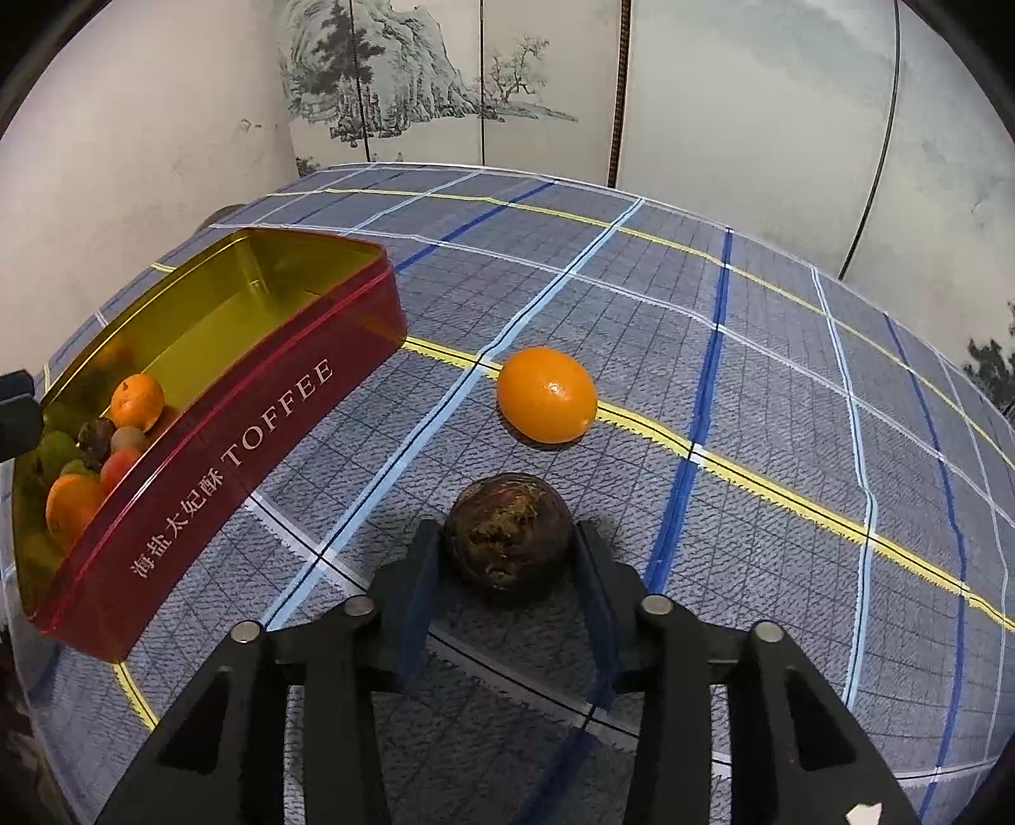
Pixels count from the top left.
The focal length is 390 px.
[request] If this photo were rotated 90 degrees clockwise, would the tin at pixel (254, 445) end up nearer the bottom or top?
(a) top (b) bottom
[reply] (a)
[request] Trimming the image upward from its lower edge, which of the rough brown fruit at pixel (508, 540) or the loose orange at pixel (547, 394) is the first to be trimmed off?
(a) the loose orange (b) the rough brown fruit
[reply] (b)
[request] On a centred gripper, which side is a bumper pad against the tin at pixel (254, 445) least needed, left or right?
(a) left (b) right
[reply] (b)
